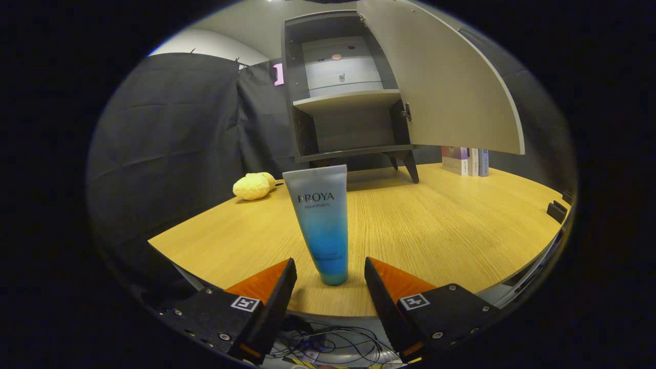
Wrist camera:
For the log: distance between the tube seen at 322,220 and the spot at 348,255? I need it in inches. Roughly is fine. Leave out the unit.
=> 4
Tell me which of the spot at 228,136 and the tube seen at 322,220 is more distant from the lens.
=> spot at 228,136
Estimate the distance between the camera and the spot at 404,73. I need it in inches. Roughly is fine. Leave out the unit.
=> 12
